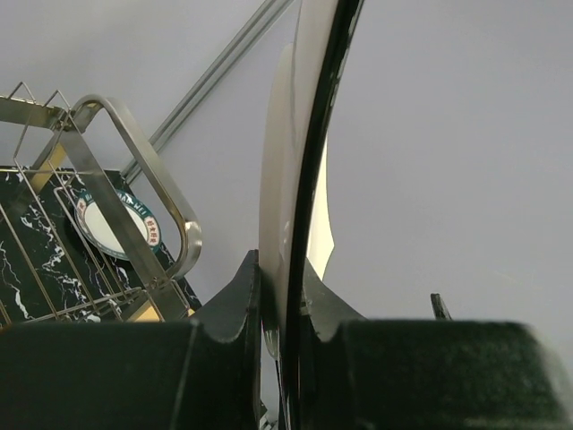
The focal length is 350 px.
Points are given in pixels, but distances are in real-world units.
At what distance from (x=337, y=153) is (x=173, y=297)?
494mm

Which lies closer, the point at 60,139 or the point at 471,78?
the point at 60,139

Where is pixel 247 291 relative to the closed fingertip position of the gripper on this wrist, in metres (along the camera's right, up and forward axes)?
(-0.010, -0.002, -0.050)

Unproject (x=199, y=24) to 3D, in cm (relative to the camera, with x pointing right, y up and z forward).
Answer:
(-17.1, 37.4, 66.8)

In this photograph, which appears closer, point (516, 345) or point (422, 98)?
point (516, 345)

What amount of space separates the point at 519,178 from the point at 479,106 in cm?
14.3

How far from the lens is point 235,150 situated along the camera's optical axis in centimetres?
80.4

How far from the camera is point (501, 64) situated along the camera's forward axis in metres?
0.588

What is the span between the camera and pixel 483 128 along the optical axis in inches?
23.87

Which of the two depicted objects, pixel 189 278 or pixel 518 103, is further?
pixel 189 278

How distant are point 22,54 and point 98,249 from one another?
0.360m

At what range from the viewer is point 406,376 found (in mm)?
34

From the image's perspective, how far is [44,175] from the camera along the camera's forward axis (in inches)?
14.93

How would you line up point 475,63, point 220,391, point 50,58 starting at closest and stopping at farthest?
1. point 220,391
2. point 50,58
3. point 475,63

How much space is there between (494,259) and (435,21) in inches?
17.30

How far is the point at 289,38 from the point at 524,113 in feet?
1.530

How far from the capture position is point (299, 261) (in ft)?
0.319

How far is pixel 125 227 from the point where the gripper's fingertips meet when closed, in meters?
0.232

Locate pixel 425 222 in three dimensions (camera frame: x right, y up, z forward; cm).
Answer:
(26.0, -0.8, 65.6)

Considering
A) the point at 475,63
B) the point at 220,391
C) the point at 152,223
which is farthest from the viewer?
the point at 152,223

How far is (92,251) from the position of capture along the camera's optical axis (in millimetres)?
703

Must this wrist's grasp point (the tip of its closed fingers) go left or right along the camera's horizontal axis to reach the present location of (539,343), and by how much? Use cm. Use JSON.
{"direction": "right", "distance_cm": 2.6}

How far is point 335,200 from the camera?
72.1 cm

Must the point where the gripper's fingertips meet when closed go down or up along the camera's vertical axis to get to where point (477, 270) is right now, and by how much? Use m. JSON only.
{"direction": "down", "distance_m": 0.076}

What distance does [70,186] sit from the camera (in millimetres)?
759

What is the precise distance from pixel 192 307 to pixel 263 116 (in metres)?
0.470

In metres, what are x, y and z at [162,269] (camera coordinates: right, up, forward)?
(-0.111, -0.045, 0.309)
